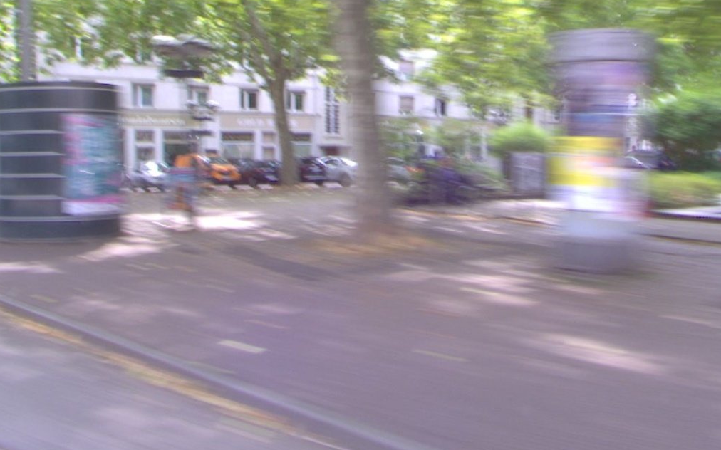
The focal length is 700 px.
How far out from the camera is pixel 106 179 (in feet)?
42.5

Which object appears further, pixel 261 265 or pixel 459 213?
pixel 459 213

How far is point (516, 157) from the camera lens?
20551 mm

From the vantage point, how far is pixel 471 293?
7.49 meters

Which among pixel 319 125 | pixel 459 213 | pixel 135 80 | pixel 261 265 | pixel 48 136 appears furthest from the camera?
pixel 319 125

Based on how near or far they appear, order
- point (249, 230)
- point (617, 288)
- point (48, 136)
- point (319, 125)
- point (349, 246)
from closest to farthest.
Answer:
point (617, 288)
point (349, 246)
point (48, 136)
point (249, 230)
point (319, 125)

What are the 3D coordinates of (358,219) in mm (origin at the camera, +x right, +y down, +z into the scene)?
(-23, -83, 10576)

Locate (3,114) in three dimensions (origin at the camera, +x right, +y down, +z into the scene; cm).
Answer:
(-630, -189, 1275)

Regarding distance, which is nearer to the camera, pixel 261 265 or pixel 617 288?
pixel 617 288

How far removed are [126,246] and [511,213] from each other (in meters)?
8.21

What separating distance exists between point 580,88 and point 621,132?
683 mm

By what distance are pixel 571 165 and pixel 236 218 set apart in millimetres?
10261

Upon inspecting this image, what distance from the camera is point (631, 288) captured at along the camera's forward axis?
25.1ft

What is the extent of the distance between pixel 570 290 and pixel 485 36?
1174 cm

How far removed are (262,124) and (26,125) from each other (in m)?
41.1

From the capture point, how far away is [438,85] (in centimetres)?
1950

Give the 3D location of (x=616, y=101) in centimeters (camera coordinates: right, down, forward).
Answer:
(297, -137, 785)

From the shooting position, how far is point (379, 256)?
32.5 ft

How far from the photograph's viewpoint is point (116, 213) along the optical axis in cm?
1315

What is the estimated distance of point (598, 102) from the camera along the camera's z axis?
7.86 meters

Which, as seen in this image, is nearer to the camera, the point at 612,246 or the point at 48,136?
the point at 612,246

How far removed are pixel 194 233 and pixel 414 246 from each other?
5.31 metres

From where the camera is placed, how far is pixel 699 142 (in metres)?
23.7
